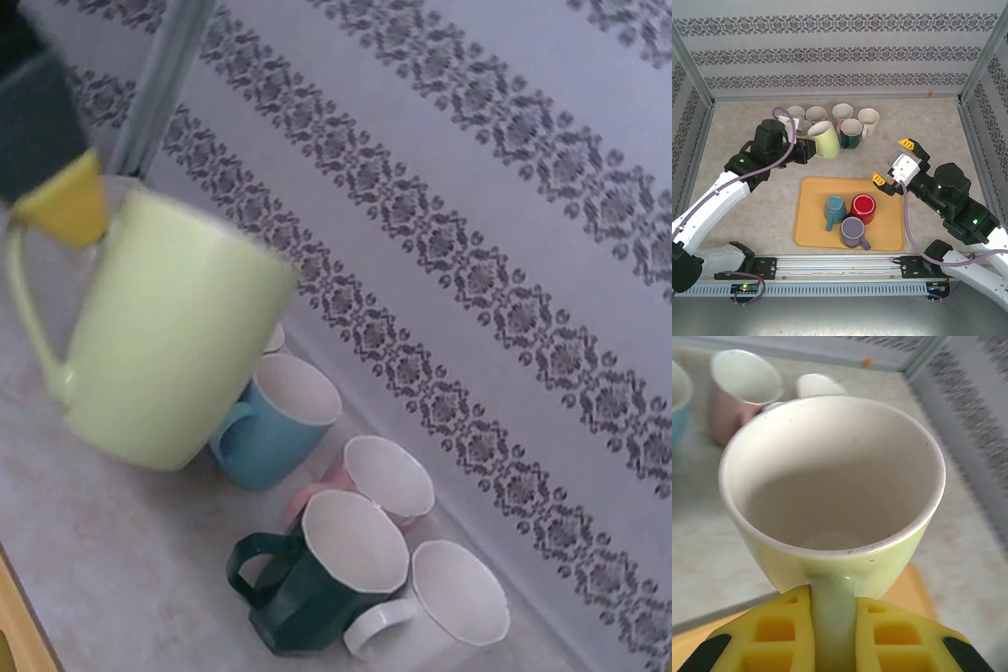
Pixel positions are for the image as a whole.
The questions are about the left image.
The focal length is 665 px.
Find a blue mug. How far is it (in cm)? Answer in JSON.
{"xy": [283, 416], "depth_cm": 51.7}
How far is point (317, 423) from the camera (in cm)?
53.0
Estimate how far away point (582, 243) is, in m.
0.62
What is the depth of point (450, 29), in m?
0.66
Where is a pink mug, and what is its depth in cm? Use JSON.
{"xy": [384, 481], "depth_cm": 54.2}
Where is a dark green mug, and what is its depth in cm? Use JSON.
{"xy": [310, 575], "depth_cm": 41.9}
